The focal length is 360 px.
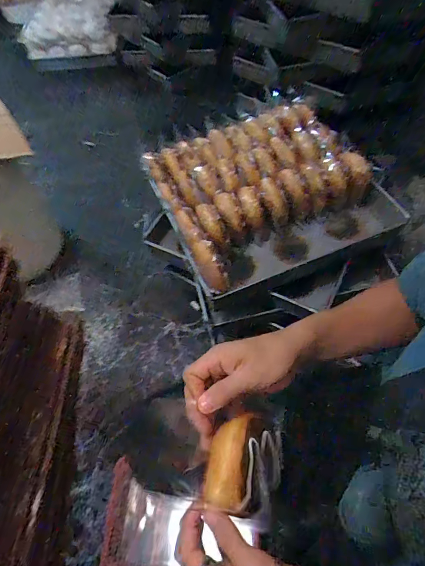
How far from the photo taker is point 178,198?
670 millimetres

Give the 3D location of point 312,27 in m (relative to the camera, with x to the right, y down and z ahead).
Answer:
(0.162, -0.415, 0.577)

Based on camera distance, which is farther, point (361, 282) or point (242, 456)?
point (361, 282)

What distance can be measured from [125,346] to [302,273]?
1.601ft

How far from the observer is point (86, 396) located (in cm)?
82.1

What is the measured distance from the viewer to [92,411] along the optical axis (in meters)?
0.805

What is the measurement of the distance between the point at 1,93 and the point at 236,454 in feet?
7.879

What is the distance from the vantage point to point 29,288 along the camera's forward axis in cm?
95.8

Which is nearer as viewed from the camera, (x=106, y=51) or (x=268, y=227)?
(x=268, y=227)

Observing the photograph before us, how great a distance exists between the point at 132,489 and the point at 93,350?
332 mm

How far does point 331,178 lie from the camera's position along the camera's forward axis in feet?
2.221

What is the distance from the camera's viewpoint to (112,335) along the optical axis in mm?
911

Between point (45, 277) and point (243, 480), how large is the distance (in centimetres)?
85.3

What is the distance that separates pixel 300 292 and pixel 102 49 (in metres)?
1.368

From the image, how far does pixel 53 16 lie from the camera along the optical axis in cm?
155.5

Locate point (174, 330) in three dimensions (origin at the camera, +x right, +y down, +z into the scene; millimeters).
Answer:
(-95, 119, 892)

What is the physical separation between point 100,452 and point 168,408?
0.556ft

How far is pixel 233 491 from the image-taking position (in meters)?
0.308

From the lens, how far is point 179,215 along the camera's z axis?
2.161 feet

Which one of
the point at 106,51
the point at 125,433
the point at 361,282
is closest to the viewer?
the point at 361,282

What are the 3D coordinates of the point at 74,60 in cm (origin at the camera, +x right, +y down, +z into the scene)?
(-61.4, -98.9, 158.3)

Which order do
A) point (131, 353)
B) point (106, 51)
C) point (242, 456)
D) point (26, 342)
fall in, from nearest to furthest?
point (242, 456) < point (26, 342) < point (131, 353) < point (106, 51)

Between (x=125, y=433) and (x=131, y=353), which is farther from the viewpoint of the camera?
(x=131, y=353)
